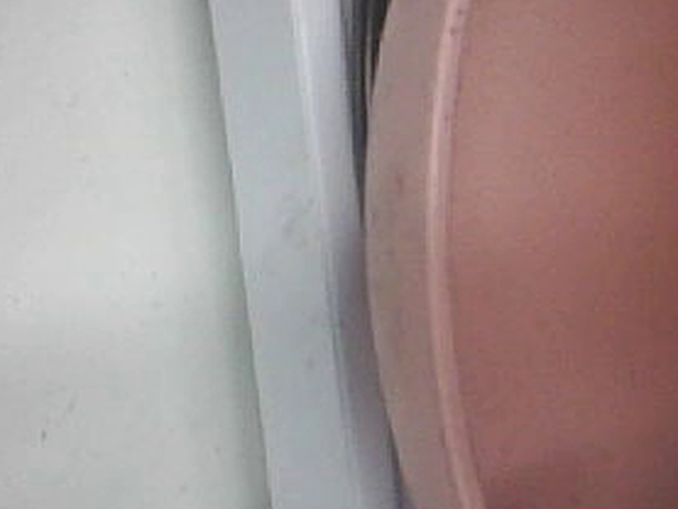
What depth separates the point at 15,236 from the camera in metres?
0.197

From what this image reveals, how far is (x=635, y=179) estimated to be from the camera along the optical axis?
0.189 metres

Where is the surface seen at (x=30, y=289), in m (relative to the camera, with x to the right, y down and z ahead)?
(-0.050, 0.006, 0.198)

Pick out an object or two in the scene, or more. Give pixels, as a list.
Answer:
- round pink plate (610, 360)

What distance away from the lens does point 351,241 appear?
0.560ft

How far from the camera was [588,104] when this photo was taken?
0.603ft

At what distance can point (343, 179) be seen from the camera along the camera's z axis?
0.558 ft

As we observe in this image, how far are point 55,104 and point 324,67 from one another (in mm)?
54

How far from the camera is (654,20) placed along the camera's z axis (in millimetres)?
190

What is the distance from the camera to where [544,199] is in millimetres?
180

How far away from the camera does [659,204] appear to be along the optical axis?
19.2 centimetres

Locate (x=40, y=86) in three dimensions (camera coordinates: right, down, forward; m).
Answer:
(-0.048, -0.027, 0.199)

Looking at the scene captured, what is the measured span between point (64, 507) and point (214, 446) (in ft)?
0.092

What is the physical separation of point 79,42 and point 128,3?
0.44 inches

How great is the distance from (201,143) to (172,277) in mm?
24
